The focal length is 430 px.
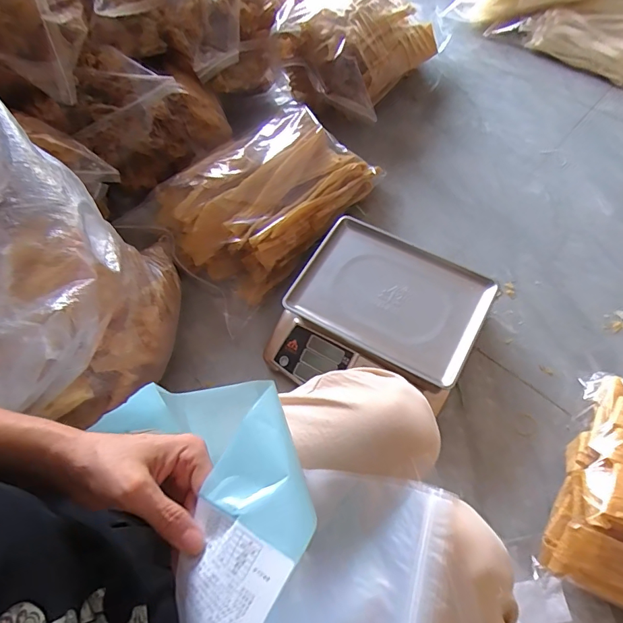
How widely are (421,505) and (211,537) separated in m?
0.17

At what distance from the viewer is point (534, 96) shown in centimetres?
109.0

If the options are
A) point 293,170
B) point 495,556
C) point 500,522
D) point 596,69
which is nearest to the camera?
point 495,556

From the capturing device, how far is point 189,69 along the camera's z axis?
0.97 meters

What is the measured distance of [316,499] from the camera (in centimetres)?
36.5

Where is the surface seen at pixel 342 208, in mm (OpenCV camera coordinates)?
(66, -223, 921)

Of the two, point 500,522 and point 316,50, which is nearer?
point 500,522

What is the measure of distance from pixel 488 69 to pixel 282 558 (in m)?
1.29

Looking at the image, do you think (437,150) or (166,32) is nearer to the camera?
(166,32)

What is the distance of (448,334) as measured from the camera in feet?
2.39

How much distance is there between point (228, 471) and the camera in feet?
0.94

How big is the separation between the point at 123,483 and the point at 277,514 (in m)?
0.10

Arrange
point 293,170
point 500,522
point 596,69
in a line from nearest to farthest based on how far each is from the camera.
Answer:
point 500,522
point 293,170
point 596,69

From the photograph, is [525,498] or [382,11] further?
[382,11]

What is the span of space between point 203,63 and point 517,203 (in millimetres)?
741

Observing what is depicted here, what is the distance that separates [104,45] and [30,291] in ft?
2.01

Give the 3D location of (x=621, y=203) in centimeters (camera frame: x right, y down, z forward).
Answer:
(68.4, -23.9, 94.0)

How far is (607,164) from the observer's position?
987 mm

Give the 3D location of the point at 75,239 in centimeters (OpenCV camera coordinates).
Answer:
(-27.1, -8.2, 48.9)

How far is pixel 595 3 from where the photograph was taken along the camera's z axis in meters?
1.07

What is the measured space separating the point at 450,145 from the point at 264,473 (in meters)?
0.96

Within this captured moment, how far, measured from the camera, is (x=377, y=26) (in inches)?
37.81

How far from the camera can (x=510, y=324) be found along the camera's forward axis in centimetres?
84.5
